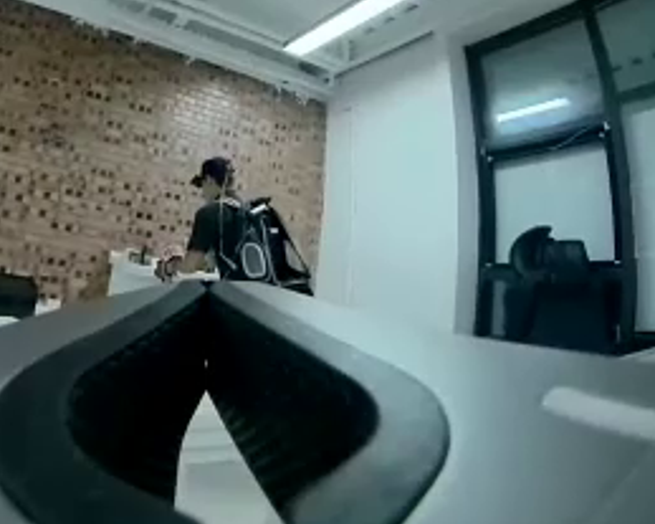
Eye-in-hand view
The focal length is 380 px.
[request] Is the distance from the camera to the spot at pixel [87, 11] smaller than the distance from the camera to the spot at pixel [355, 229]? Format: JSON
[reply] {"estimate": true}
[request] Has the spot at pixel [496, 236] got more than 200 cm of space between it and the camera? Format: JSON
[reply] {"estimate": true}
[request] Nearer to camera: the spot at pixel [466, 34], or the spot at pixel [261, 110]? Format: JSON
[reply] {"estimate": "spot at pixel [466, 34]"}
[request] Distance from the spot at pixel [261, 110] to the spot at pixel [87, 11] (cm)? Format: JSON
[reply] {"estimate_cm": 165}
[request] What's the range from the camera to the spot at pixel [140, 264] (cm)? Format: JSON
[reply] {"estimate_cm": 230}
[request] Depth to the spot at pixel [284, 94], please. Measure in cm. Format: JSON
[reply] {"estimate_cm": 316}
